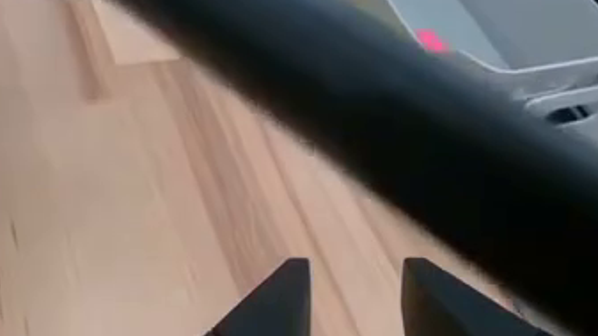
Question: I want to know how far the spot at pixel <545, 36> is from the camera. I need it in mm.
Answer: Approximately 416 mm

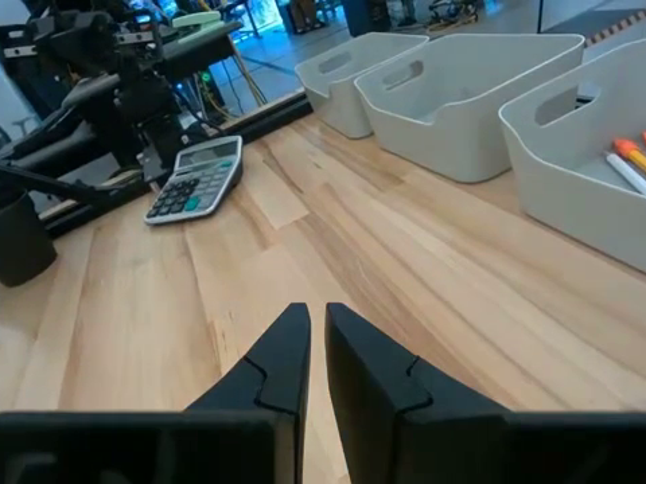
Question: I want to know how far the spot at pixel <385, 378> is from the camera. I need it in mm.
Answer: Approximately 70 mm

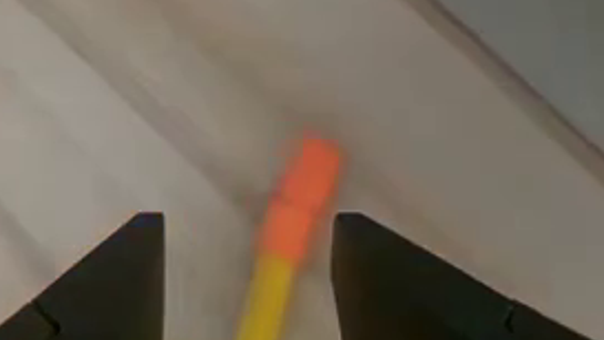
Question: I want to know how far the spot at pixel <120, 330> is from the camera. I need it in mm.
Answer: Approximately 68 mm

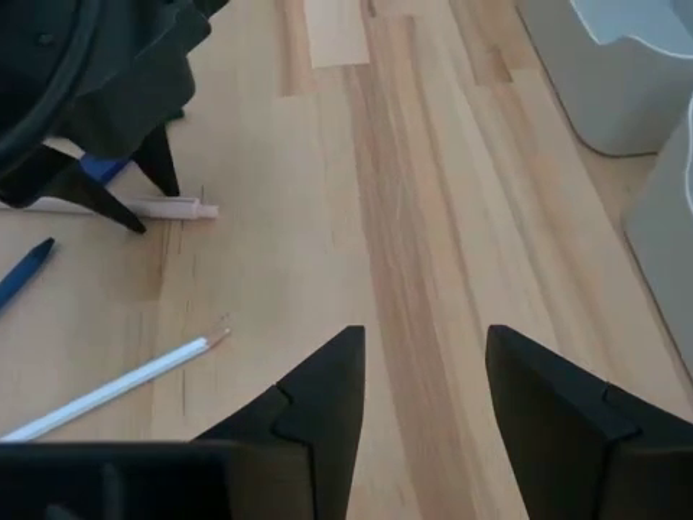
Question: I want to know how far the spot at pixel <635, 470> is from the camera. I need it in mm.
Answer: Approximately 52 mm

